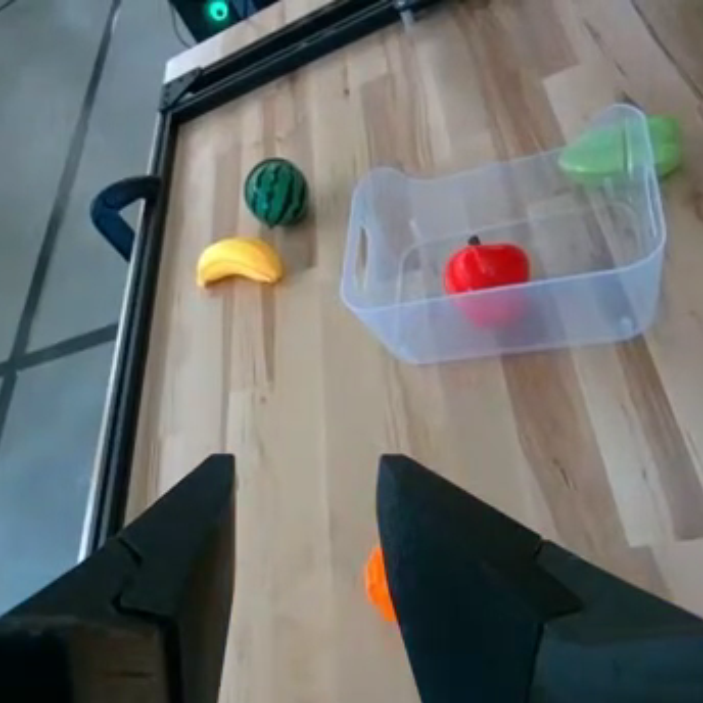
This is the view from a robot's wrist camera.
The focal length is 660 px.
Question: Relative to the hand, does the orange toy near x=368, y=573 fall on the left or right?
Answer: right

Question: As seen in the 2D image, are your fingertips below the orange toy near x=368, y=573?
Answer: no

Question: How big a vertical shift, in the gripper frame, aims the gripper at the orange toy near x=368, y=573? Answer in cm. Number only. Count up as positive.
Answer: -20.7

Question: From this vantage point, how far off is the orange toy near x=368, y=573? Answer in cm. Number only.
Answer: 41.9

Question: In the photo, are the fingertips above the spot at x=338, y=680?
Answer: yes

